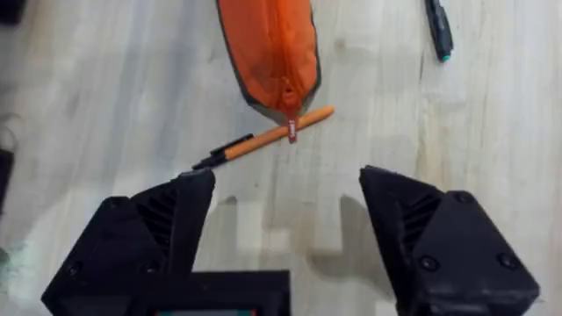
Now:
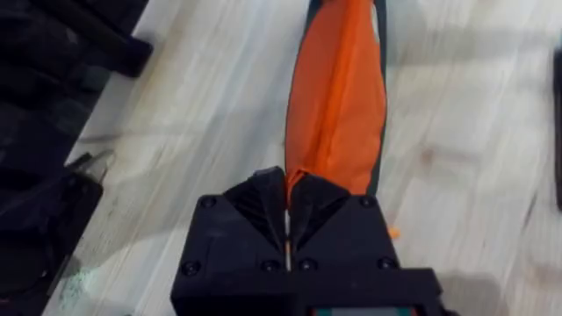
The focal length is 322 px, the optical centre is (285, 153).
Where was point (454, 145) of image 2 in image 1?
[358, 29]
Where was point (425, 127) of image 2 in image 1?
[332, 19]
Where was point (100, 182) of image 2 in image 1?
[6, 148]
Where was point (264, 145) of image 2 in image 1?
[192, 64]
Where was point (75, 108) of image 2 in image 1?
out of view
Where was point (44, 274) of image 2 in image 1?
out of view
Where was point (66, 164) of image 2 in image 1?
out of view
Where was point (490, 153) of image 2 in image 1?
[385, 29]
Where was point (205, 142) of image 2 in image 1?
[127, 76]
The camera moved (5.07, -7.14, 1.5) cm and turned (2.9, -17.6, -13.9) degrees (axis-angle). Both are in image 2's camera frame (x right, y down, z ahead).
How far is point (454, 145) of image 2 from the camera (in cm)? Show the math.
In image 1: (358, 29)
Lens distortion: small
With the camera's turn undone = (358, 29) rotated by (-2.9, 17.6, 13.9) degrees = (501, 68)
Disparity in y = 68 − 145 = -77 px
Pixels from centre = 68 − 153 = -85 px
Depth = (focal length × move down − pixels from centre × move ahead) ÷ disparity = (322 × (-7.14) − (-85) × 1.5) ÷ (-77) = (-2299.08 − (-127.5)) ÷ (-77) = -2171.58 ÷ (-77) = 28.2 cm
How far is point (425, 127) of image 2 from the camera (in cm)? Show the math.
In image 1: (332, 19)
Lens distortion: small
With the camera's turn undone = (332, 19) rotated by (-2.9, 17.6, 13.9) degrees = (472, 53)
Disparity in y = 53 − 127 = -74 px
Pixels from centre = 53 − 153 = -100 px
Depth = (focal length × move down − pixels from centre × move ahead) ÷ disparity = (322 × (-7.14) − (-100) × 1.5) ÷ (-74) = (-2299.08 − (-150)) ÷ (-74) = -2149.08 ÷ (-74) = 29.0 cm
